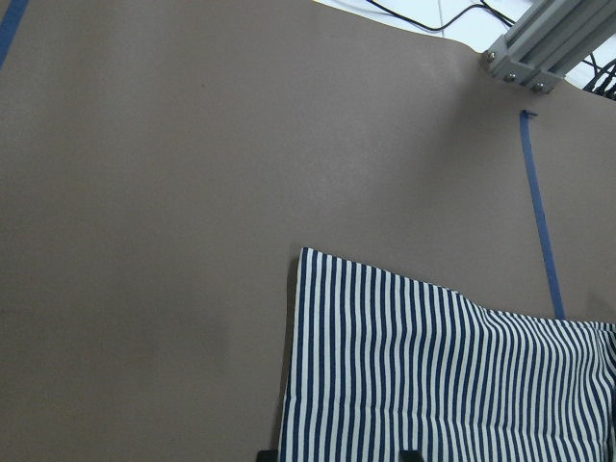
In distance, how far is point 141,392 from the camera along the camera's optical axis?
0.733 feet

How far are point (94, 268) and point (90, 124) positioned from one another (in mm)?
91

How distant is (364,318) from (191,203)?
127mm

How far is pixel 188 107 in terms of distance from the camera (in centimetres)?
29.6

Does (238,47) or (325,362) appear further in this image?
(238,47)

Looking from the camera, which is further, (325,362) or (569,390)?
(569,390)

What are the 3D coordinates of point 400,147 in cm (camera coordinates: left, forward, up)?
(-7.1, 34.3, 6.6)

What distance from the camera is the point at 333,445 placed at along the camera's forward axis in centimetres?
24.2

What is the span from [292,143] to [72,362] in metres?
0.188

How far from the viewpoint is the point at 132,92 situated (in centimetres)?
28.6

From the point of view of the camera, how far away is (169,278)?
24.9cm

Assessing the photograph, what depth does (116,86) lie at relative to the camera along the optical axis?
284 mm

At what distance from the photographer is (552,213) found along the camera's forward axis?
36.8 centimetres

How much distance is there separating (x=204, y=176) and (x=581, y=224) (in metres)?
0.310

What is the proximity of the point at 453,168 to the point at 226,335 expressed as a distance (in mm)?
219

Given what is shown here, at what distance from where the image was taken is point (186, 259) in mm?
256

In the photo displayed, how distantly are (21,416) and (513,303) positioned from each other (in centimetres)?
30.5

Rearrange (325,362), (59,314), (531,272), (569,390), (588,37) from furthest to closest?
(588,37)
(531,272)
(569,390)
(325,362)
(59,314)

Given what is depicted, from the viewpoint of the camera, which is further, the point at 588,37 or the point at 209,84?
the point at 588,37

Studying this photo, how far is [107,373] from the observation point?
221 mm

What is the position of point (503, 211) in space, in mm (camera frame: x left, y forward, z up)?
(-153, 352, 18)

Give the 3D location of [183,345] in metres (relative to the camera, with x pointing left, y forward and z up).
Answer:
(0.067, 0.238, -0.059)

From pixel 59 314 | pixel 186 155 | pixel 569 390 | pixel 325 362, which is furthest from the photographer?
pixel 569 390
